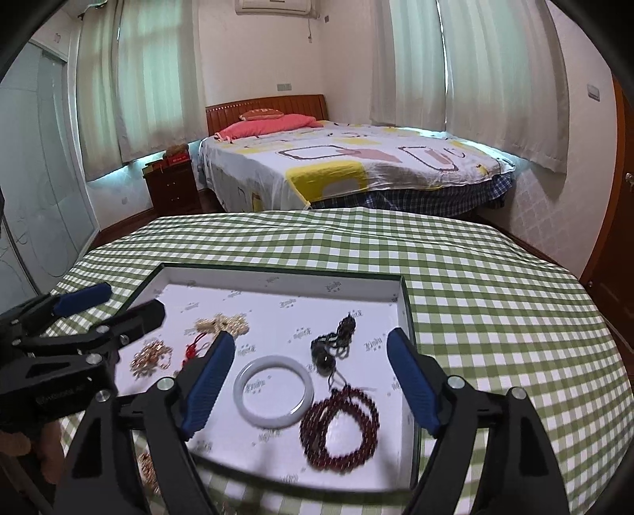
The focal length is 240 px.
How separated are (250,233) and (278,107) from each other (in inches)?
95.34

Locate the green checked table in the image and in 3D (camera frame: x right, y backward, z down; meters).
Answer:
(495, 316), at (0.226, -0.227, 0.054)

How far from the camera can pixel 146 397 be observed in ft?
0.200

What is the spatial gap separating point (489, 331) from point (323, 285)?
0.203m

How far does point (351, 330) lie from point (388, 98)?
2047mm

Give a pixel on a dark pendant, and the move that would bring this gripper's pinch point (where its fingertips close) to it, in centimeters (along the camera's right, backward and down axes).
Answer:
(332, 345), offset (2.1, -9.0, 3.2)

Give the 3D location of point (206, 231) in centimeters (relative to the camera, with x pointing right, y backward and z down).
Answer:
(-20.2, -44.7, -8.0)

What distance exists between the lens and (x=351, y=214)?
1.600 ft

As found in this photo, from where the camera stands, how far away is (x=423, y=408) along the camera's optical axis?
2.71 inches

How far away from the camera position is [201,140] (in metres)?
1.936

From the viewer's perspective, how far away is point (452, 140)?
3.903 ft

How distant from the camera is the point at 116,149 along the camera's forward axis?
147.6cm

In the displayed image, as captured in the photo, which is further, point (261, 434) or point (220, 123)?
point (220, 123)

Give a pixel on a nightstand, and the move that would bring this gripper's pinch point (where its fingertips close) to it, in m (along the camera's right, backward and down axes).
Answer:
(170,185), offset (-1.203, -1.637, -0.784)

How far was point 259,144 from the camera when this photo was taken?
3.535 ft

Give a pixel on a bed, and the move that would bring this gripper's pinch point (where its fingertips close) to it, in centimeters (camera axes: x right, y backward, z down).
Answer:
[349,166], offset (10.0, -43.2, -30.1)

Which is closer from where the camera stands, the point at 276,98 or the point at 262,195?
the point at 262,195

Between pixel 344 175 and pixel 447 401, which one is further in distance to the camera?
pixel 344 175

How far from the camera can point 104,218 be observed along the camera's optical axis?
1.807 metres

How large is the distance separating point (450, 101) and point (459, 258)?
1573 mm

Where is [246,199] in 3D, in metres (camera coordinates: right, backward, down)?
(-0.220, -0.817, -0.259)

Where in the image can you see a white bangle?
(273,390)
